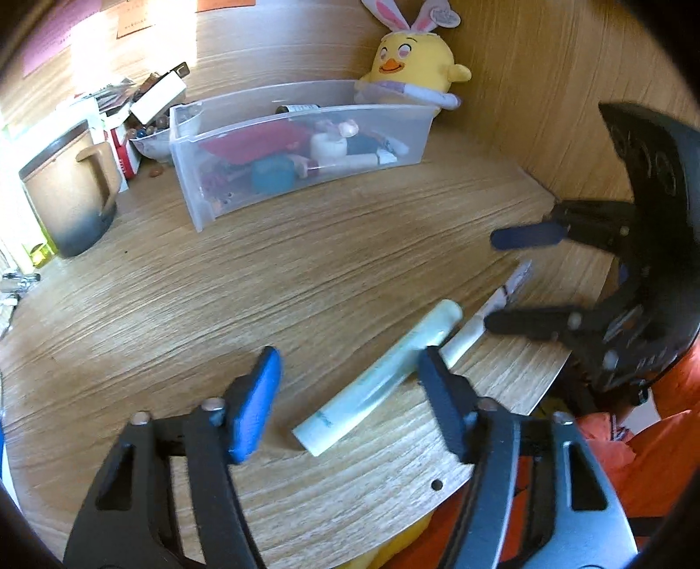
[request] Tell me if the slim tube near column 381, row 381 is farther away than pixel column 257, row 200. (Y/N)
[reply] N
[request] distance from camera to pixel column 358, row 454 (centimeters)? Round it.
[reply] Its depth is about 10 centimeters.
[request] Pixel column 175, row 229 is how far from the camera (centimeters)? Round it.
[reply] Estimated at 19 centimeters.
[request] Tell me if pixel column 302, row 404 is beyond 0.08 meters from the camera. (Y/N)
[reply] Y
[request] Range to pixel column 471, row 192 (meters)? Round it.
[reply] Looks like 0.26 meters.
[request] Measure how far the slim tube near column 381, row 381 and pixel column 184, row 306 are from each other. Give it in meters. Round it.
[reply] Roughly 0.12 meters.
